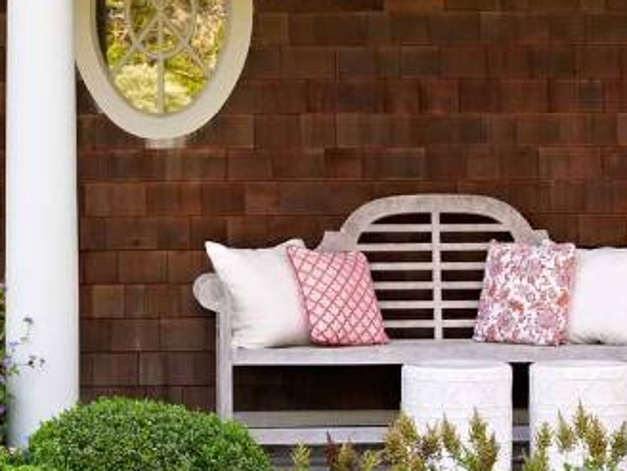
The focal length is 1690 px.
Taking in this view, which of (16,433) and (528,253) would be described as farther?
(528,253)

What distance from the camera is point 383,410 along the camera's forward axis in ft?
24.2

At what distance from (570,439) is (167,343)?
2773 mm

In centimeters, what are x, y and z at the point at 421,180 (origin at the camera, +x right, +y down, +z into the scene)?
(47, -24, 744)

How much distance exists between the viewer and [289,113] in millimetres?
7377

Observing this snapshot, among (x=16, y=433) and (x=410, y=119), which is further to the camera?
(x=410, y=119)

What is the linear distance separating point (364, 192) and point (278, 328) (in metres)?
0.90

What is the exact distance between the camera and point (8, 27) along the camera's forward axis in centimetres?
592

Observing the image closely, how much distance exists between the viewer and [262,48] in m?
7.36

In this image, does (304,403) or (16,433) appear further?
(304,403)

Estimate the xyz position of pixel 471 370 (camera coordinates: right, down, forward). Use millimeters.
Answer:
(560, 478, 6063)

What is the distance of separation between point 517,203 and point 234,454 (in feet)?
9.08

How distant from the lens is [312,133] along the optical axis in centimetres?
739

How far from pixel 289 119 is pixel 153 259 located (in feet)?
2.78

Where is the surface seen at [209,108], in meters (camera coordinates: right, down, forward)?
(-0.45, -0.55, 7.35)

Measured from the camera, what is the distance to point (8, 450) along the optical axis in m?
5.51

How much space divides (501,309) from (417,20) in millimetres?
1337

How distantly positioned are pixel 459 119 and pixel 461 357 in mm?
1194

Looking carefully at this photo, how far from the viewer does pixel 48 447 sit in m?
5.00

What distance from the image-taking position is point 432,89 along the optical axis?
7435 mm

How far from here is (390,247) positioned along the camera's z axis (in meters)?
7.31
